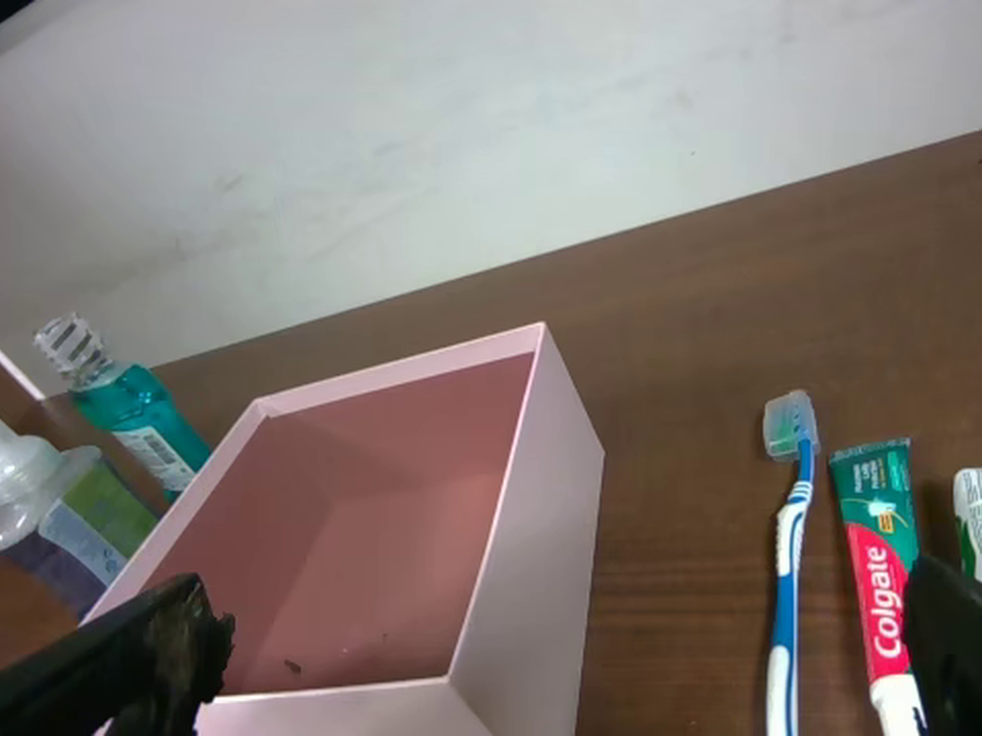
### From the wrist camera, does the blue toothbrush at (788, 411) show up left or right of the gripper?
Right.

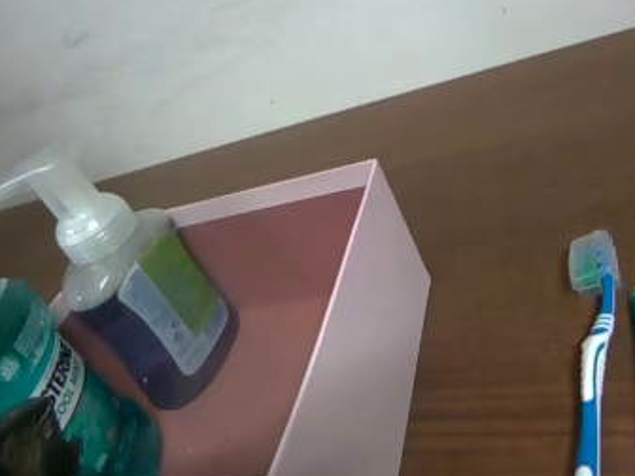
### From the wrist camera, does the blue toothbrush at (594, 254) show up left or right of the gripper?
Right.

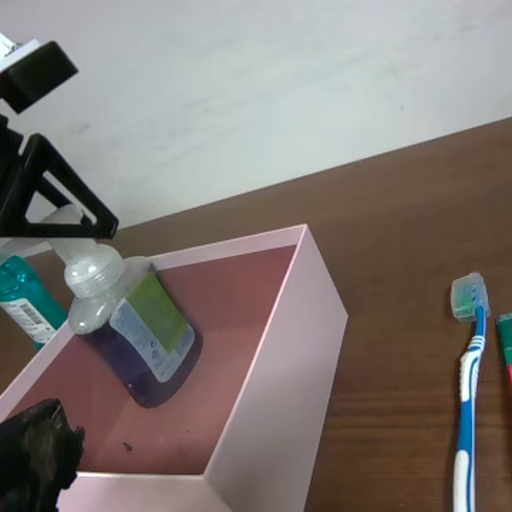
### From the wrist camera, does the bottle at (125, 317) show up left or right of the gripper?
Left.

